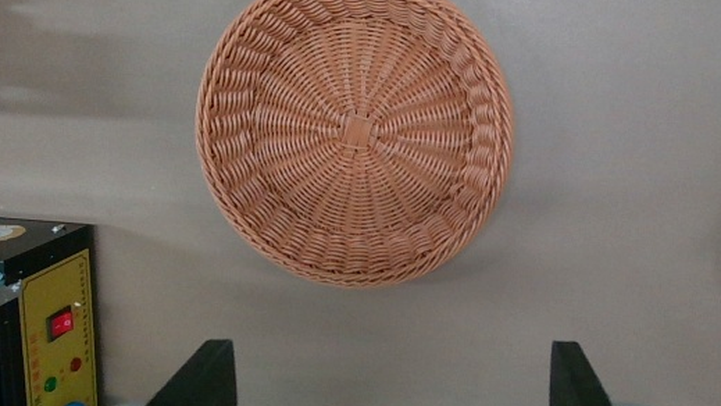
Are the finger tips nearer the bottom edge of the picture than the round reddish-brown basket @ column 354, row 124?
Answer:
Yes.
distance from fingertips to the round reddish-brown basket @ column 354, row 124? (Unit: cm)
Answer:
Approx. 39.2 centimeters.
